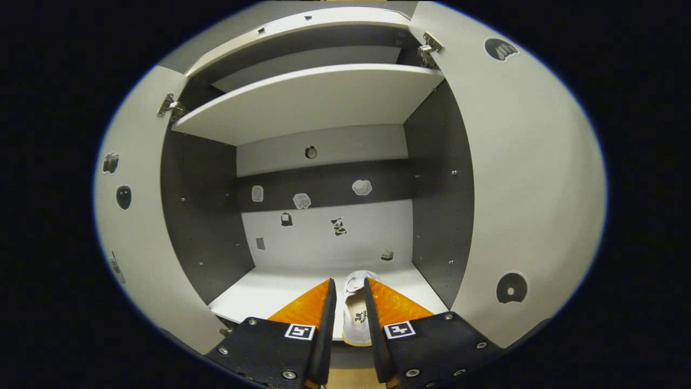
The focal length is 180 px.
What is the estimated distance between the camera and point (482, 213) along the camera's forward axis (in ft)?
0.503

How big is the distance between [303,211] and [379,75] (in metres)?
0.407

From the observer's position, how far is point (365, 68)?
0.586 ft

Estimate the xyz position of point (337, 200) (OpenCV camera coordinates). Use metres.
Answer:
(-0.024, 0.005, 0.461)

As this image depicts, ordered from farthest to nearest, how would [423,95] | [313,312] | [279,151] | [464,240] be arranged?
1. [279,151]
2. [423,95]
3. [464,240]
4. [313,312]

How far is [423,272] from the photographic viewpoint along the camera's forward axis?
14.81 inches

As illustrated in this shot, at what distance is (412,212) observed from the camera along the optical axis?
18.07 inches

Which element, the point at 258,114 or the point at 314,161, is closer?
the point at 258,114

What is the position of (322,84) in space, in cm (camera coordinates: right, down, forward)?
(-3.9, -20.6, 21.7)

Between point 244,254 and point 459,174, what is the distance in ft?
1.945

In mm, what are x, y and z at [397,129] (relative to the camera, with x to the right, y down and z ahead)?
(144, -218, 434)

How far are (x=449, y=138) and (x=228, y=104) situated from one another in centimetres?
37.5

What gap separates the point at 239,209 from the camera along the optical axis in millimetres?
464

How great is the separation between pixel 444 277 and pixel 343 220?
0.303 meters

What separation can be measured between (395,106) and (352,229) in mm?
369

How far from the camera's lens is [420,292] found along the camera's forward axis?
31.2cm

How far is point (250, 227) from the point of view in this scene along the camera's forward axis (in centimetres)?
47.5

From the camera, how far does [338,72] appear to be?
186 mm

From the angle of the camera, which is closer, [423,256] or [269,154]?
[423,256]

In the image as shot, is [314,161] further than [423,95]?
Yes

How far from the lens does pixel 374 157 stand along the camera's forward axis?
1.465 ft

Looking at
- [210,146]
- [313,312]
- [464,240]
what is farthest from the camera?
[210,146]

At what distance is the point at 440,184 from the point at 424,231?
0.154 meters
